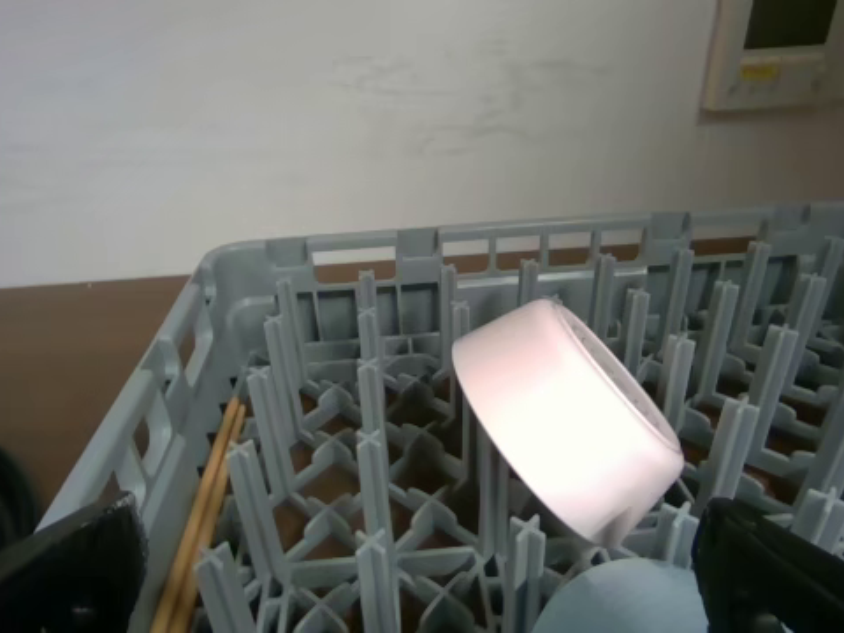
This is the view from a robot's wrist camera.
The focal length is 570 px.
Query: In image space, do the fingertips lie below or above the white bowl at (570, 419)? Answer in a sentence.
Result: In the shot, the fingertips are below the white bowl at (570, 419).
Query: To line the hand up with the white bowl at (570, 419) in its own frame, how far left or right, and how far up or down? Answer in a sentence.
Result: It's 6.1 cm right and 5.7 cm down in the gripper's frame.
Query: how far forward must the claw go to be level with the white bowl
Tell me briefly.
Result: Something like 11.3 cm.
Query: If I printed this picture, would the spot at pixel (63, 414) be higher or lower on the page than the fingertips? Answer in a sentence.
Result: The spot at pixel (63, 414) is higher in the picture.
